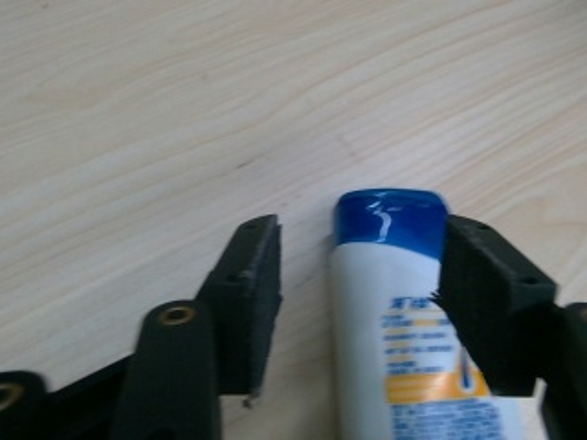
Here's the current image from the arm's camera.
Input: Find the distance between the shampoo bottle at x=406, y=321 and the camera. (in inches) Leave out the unit.
Output: 4.8
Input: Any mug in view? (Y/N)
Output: N
